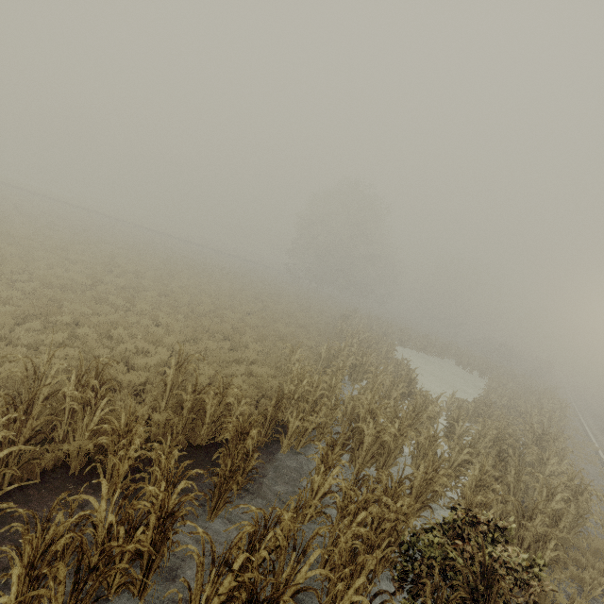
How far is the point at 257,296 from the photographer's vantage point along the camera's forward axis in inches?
1011

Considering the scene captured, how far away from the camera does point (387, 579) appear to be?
222 inches

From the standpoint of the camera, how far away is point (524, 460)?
993 cm

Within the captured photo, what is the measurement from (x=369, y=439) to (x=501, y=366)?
1305 inches

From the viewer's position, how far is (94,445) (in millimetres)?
5992

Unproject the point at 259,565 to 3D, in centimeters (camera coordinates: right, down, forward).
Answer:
(-60, 367, 420)

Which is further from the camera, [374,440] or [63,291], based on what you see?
[63,291]

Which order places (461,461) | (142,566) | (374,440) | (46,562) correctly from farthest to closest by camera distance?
(461,461), (374,440), (142,566), (46,562)

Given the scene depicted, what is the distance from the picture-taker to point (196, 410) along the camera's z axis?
22.4ft

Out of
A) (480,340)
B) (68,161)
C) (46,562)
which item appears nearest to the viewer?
(46,562)

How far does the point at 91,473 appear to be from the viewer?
5.42 m

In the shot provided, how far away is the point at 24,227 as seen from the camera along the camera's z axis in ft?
62.3

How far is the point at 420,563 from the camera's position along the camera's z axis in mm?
5102

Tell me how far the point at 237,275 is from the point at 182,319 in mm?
19060

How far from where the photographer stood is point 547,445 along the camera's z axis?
12977 millimetres

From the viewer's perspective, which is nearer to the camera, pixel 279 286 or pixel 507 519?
pixel 507 519

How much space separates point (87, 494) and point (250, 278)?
29.4 meters

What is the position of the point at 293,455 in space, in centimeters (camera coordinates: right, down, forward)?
(-21, 409, 805)

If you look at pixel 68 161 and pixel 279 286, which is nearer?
pixel 279 286

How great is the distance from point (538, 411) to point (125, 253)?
95.0 ft
